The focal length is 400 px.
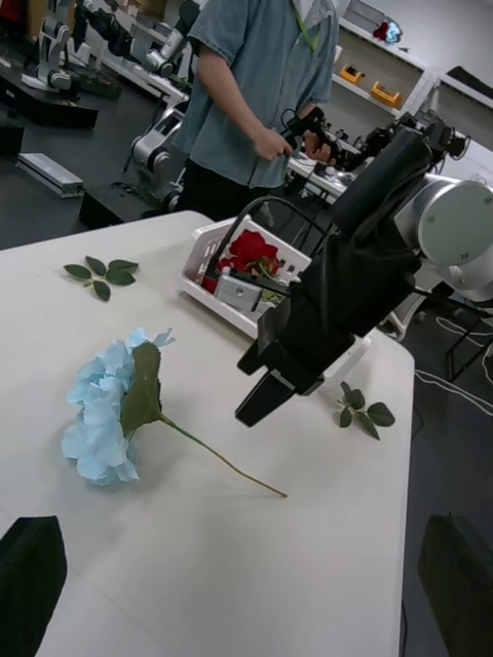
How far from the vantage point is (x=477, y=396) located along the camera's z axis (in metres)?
2.842

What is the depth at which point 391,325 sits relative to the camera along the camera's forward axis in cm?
193.8

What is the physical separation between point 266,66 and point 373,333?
0.897 m

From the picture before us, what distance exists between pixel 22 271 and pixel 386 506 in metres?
0.643

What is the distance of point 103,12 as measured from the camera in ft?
5.480

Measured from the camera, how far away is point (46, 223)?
7.159 feet

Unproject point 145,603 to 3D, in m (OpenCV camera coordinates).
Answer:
(-0.086, 0.239, 0.346)

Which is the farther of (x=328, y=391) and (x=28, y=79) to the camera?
(x=28, y=79)

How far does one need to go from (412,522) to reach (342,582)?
1.411m

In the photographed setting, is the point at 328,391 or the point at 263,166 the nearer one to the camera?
the point at 328,391

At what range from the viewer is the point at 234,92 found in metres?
1.206

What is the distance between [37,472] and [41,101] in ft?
12.054

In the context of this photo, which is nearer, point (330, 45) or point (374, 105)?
point (330, 45)

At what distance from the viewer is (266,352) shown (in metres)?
0.367

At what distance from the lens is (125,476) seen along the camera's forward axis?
385 mm

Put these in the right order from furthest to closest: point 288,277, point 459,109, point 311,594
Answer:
point 459,109, point 288,277, point 311,594

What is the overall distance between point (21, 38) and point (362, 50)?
3790 mm

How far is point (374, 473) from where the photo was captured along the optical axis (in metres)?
0.613

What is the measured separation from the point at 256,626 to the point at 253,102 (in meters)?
1.373

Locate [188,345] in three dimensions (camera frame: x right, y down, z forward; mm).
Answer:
(-91, 27, 656)

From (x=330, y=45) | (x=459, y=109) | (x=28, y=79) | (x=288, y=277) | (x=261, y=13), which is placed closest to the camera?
(x=288, y=277)

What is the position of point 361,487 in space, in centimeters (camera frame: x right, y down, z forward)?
(16.8, 22.8, 57.7)

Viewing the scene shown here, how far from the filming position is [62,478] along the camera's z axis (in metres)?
0.397
